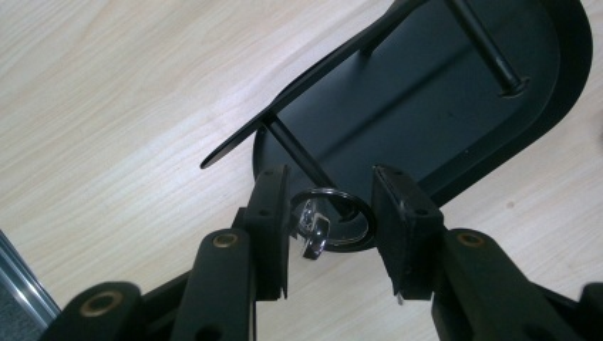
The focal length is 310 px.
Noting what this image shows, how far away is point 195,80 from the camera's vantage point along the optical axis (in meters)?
0.27

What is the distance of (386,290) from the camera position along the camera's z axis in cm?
28.7

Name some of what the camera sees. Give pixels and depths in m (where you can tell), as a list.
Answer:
- metal clasp [313, 232]: 0.098 m
- ring [334, 219]
- bar [323, 71]

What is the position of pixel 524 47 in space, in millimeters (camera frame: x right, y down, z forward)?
(194, -108, 267)

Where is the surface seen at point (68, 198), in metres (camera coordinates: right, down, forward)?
(-0.212, 0.025, 0.279)

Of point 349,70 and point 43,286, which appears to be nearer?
point 349,70

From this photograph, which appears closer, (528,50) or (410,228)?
(410,228)

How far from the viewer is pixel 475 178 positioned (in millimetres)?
274

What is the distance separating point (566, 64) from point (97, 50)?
0.41m

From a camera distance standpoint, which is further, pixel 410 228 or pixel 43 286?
pixel 43 286

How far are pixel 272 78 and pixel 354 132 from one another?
0.09 m

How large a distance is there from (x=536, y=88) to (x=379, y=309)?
24.4 centimetres

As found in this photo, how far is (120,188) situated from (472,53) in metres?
0.34

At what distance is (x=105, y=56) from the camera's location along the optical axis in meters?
0.27

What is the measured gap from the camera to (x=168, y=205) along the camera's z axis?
28.0 centimetres

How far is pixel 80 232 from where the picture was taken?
0.28 metres

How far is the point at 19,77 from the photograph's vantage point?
10.52 inches

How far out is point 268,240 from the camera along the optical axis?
0.07 meters
